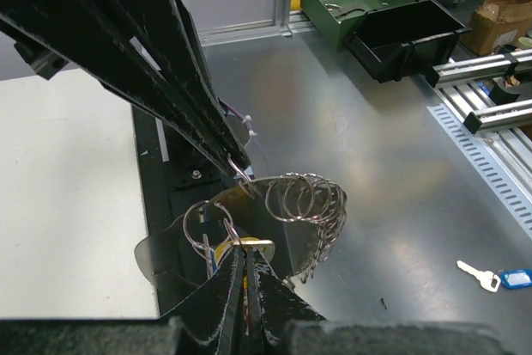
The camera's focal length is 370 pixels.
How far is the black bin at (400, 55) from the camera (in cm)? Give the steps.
Actual span ≈ 18.8 cm
Opposite edges: (355, 56), (457, 20)
Span in pixels = sqrt((457 - 355)^2 + (56 - 20)^2) = 108 px
Distance = focal length * actual span / span in pixels = 370 * 18.8 / 108 = 64.4 cm
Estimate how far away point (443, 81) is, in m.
0.68
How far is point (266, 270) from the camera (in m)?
0.12
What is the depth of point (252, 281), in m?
0.10
